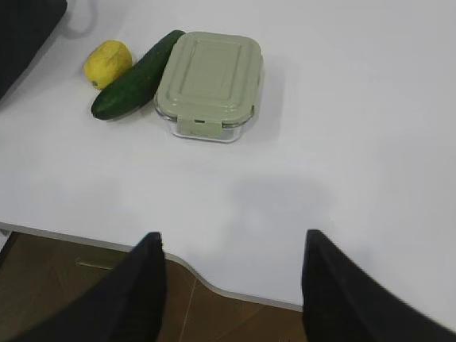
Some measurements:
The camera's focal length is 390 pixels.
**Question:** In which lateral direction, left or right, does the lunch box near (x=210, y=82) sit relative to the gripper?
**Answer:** Left

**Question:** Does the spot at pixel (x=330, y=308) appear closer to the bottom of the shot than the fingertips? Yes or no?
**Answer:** Yes

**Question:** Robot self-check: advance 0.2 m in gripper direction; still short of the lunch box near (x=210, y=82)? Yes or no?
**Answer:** Yes

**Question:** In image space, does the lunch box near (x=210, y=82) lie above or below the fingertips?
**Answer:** Above

